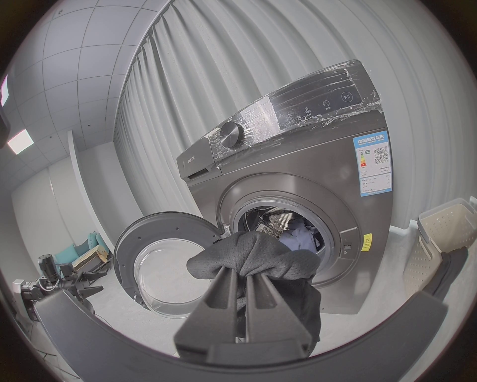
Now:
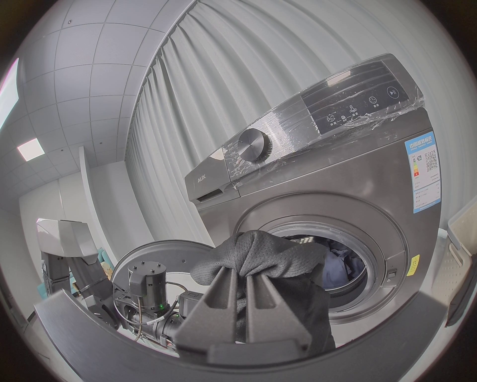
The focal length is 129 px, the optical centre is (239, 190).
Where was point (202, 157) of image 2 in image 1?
[192, 137]
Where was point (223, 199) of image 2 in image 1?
[209, 177]
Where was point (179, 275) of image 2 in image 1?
[173, 241]
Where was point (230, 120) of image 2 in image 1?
[219, 102]
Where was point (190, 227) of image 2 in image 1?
[181, 205]
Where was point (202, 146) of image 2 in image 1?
[192, 127]
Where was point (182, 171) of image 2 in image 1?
[172, 150]
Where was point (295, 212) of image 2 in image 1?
[264, 188]
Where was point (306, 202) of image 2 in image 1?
[272, 180]
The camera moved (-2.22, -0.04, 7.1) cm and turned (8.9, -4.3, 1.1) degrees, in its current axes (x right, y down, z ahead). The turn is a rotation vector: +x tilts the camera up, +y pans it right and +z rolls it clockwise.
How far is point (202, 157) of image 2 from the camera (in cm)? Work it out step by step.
Match in image 1: (192, 137)
Lens distortion: small
With the camera's turn undone = (192, 137) rotated by (-8.9, 4.3, -1.1) degrees = (204, 161)
Parallax in y = 161 - 157 = 4 px, too small to triangulate
Estimated depth ≈ 104.9 cm
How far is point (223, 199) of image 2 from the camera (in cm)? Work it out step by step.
Match in image 1: (209, 177)
Lens distortion: small
With the camera's turn undone = (209, 177) rotated by (-8.9, 4.3, -1.1) degrees = (219, 198)
Parallax in x = 219 - 223 = -4 px, too small to triangulate
Estimated depth ≈ 32.6 cm
